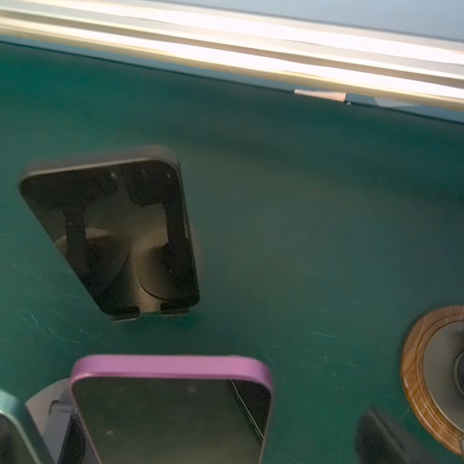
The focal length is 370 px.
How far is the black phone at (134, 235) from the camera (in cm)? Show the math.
Physical span ≈ 7.0 cm
Endpoints: (58, 249), (189, 226)
Apparent span = sqrt((189 - 58)^2 + (249 - 226)^2) = 133 px
Depth = focal length * physical span / apparent span = 370 * 7.0 / 133 = 19.5 cm
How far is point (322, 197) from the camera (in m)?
0.315
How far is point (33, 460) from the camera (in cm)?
14.9
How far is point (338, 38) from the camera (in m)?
0.263
